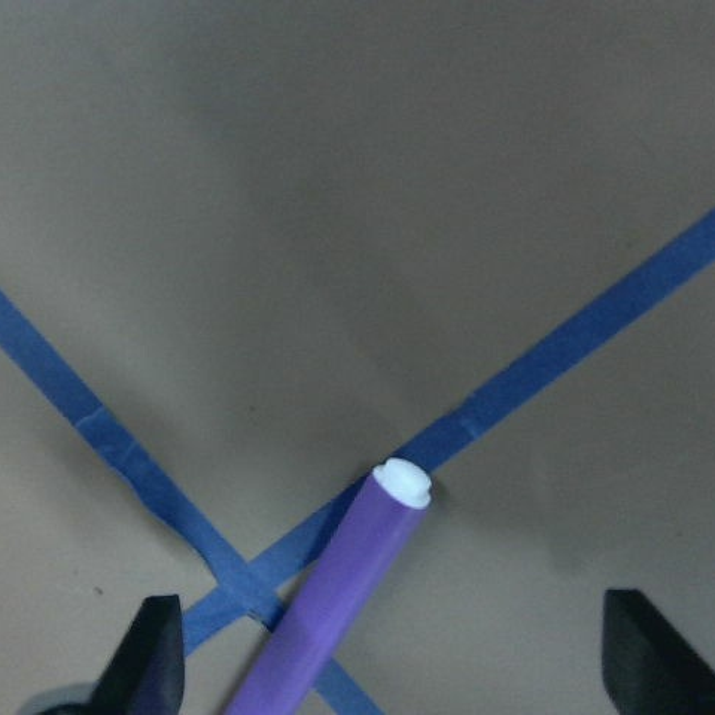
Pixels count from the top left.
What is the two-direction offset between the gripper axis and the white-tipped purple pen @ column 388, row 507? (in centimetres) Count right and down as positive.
(0.0, -2.3)
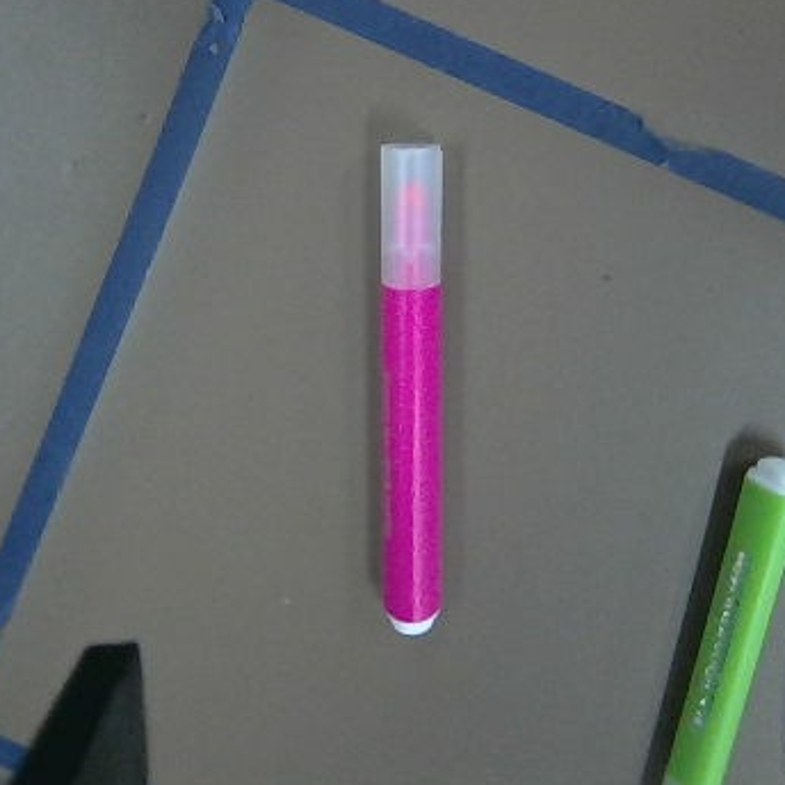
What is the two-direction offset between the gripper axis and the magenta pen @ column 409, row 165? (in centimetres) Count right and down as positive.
(-0.5, -7.4)
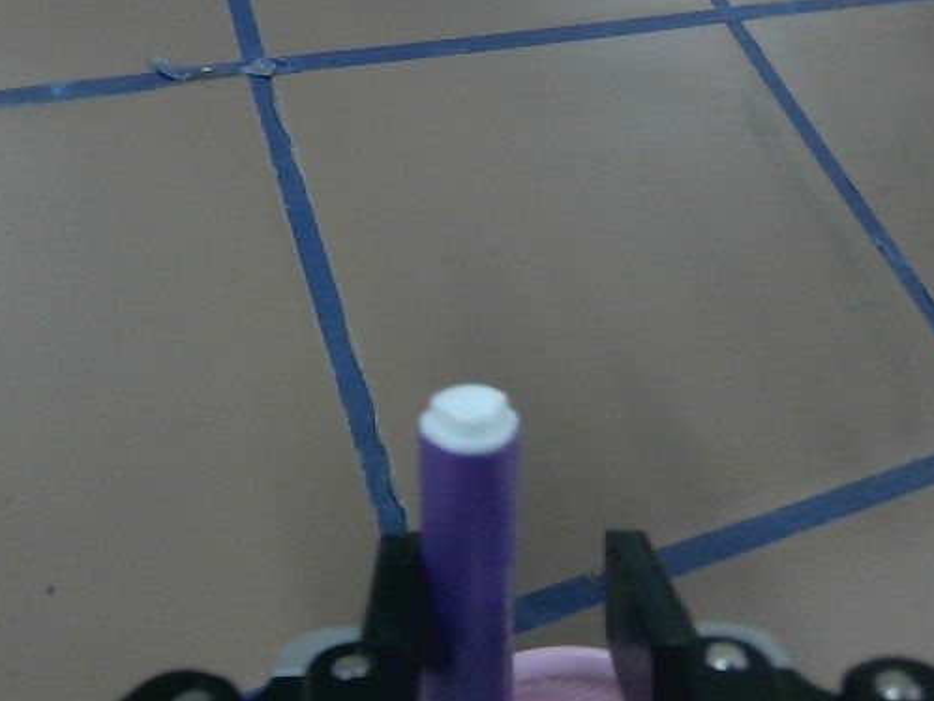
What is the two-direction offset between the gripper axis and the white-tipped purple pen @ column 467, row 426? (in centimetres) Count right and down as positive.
(-0.9, -3.7)
